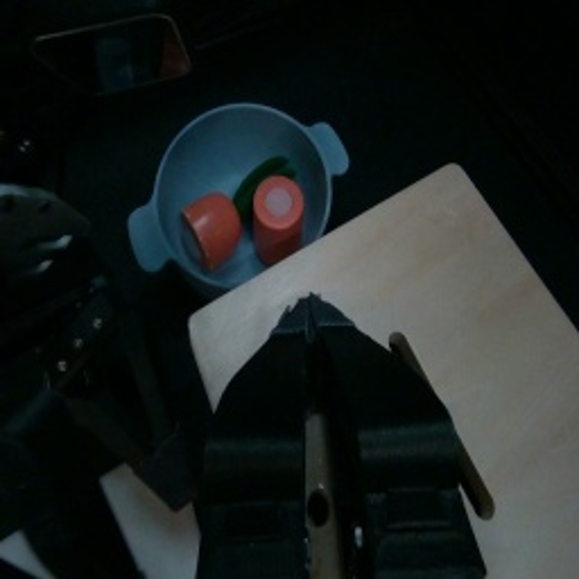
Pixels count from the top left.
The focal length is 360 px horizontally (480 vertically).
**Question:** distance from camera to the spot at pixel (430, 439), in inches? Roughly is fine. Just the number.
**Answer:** 3

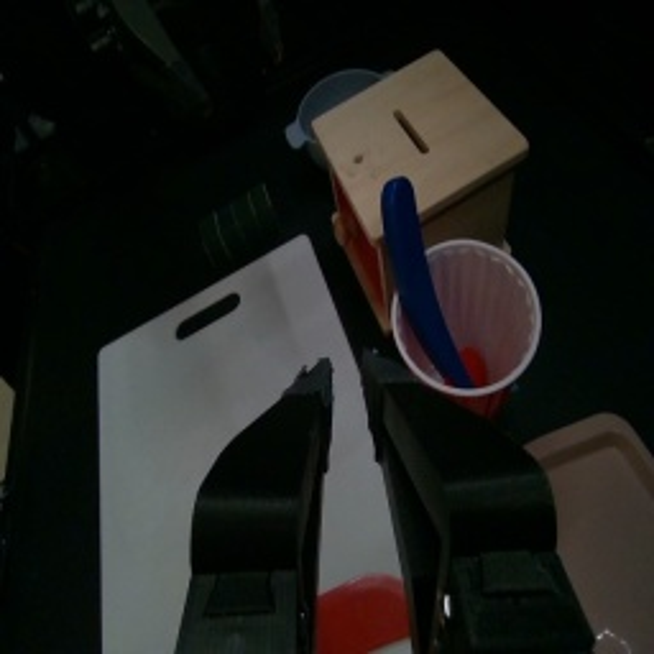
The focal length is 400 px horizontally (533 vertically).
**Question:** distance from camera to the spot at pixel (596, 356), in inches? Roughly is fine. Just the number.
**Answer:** 14

